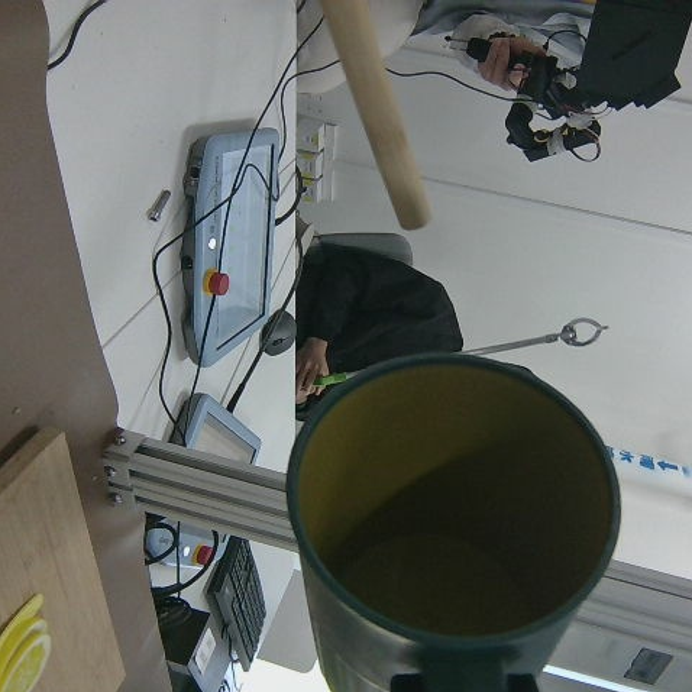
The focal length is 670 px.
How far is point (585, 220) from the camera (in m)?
2.40
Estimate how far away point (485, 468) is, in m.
0.19
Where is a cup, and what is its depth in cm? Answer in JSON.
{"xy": [452, 488], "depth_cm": 20.1}
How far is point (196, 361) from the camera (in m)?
0.89
